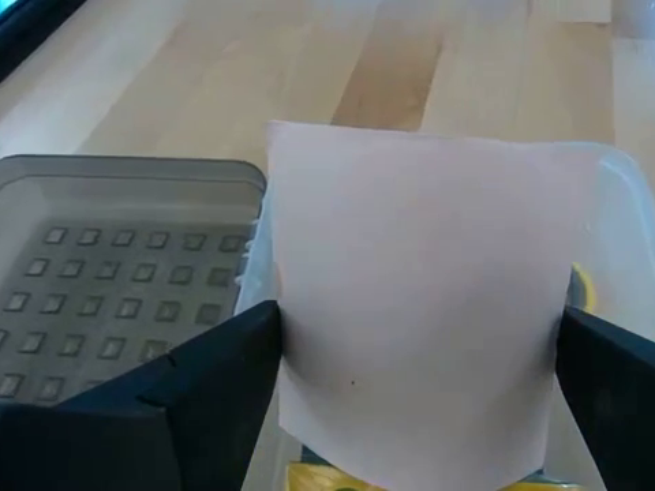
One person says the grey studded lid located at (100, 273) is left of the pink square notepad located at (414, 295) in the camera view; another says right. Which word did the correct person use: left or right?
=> Left
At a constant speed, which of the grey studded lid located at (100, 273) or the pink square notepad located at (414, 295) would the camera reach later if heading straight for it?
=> The grey studded lid
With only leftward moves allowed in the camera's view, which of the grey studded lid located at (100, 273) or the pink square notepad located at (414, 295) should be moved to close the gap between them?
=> The pink square notepad
